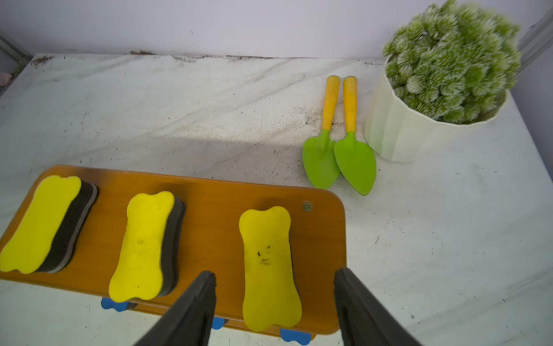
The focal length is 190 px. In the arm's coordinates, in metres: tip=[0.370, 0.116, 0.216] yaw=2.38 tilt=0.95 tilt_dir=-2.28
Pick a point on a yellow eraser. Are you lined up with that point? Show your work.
Yellow eraser: at (271, 306)
Going straight down, the gripper lands at: (278, 279)
Error right in the picture ≈ -0.005 m
Error up in the picture ≈ -0.014 m
Picture right, in the arm's axes = (cos(yaw), sin(yaw)) = (cos(2.38), sin(2.38)) = (-0.724, 0.690)
Picture up, in the arm's axes = (-sin(yaw), cos(yaw)) = (-0.690, -0.724)
Move = error right · picture right + error up · picture up = -0.005 · (-0.724, 0.690) + (-0.014) · (-0.690, -0.724) = (0.013, 0.007) m
Goal = tip + move = (0.370, 0.116) + (0.013, 0.007) = (0.383, 0.123) m
Distance to move = √(0.013² + 0.007²) = 0.015 m
Lined up (within 0.02 m)? 0.015 < 0.02, so yes
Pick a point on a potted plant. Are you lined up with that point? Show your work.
Potted plant: at (454, 54)
Going straight down, the gripper lands at: (278, 279)
Error right in the picture ≈ 0.181 m
Error up in the picture ≈ 0.194 m
Picture right, in the arm's axes = (cos(yaw), sin(yaw)) = (cos(2.38), sin(2.38)) = (-0.724, 0.690)
Picture up, in the arm's axes = (-sin(yaw), cos(yaw)) = (-0.690, -0.724)
Move = error right · picture right + error up · picture up = 0.181 · (-0.724, 0.690) + 0.194 · (-0.690, -0.724) = (-0.265, -0.016) m
Goal = tip + move = (0.370, 0.116) + (-0.265, -0.016) = (0.105, 0.100) m
Distance to move = √((-0.265)² + (-0.016)²) = 0.265 m
Lined up (within 0.02 m)? 0.265 ≥ 0.02, so no
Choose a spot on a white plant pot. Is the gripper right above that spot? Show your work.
White plant pot: at (402, 133)
Going straight down, the gripper lands at: (278, 279)
Error right in the picture ≈ 0.159 m
Error up in the picture ≈ 0.160 m
Picture right, in the arm's axes = (cos(yaw), sin(yaw)) = (cos(2.38), sin(2.38)) = (-0.724, 0.690)
Picture up, in the arm's axes = (-sin(yaw), cos(yaw)) = (-0.690, -0.724)
Move = error right · picture right + error up · picture up = 0.159 · (-0.724, 0.690) + 0.160 · (-0.690, -0.724) = (-0.226, -0.006) m
Goal = tip + move = (0.370, 0.116) + (-0.226, -0.006) = (0.144, 0.110) m
Distance to move = √((-0.226)² + (-0.006)²) = 0.226 m
Lined up (within 0.02 m)? 0.226 ≥ 0.02, so no
